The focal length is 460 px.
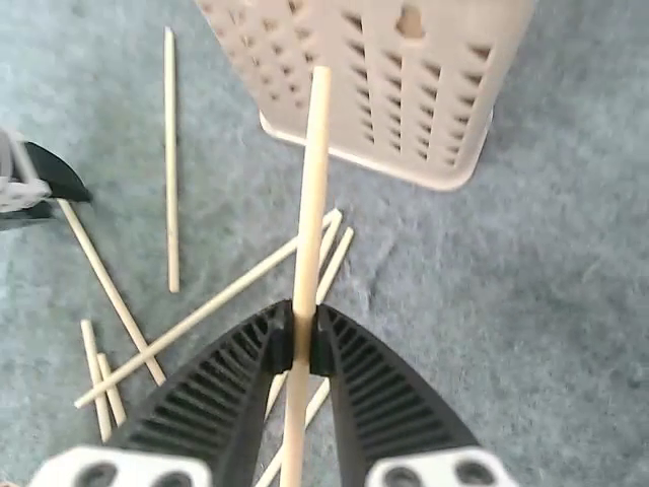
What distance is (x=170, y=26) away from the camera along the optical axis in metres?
0.35

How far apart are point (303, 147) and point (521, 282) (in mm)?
160

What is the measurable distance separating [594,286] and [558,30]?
0.554 feet

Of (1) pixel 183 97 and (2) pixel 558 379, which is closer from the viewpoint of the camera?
(2) pixel 558 379

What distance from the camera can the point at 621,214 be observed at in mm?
265

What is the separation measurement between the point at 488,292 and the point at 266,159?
0.17 meters

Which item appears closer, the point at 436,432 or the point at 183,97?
the point at 436,432

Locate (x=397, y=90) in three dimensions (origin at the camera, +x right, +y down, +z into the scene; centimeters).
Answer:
(2.8, -6.9, 20.6)

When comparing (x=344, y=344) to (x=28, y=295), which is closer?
(x=344, y=344)

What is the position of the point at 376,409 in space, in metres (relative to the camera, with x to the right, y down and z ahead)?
(0.008, 0.032, 0.090)

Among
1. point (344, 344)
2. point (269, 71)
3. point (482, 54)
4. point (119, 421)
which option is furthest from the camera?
point (119, 421)

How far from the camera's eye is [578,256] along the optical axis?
0.860 feet

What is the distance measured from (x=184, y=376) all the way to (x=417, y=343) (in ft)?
0.61

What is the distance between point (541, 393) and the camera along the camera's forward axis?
0.25 m

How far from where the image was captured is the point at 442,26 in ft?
0.52

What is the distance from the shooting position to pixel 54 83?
34.9 centimetres

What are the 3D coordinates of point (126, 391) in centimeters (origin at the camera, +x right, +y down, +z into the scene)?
(-12.6, 8.9, 27.9)

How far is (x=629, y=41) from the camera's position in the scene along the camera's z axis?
0.29m

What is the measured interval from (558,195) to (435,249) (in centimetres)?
7.9

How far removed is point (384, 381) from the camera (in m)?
0.10

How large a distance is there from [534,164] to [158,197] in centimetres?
24.4

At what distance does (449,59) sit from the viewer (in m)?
0.17

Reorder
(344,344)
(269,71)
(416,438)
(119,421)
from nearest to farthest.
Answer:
(416,438) → (344,344) → (269,71) → (119,421)
